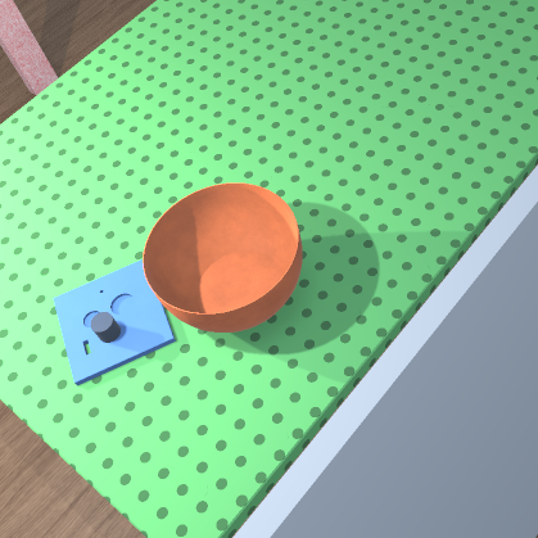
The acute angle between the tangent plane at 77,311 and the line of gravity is 89 degrees.
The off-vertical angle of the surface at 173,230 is 8 degrees.
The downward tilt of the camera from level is 54 degrees.
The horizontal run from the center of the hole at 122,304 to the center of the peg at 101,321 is 4.7 centimeters.
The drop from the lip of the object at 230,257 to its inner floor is 10.5 centimeters.
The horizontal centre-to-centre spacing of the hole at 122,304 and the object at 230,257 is 16.9 centimeters.
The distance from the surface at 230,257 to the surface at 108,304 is 18.4 centimeters.
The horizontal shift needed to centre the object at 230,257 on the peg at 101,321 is 18.9 centimeters.
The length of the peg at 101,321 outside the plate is 3.1 centimeters.
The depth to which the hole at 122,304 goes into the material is 0.5 centimeters.
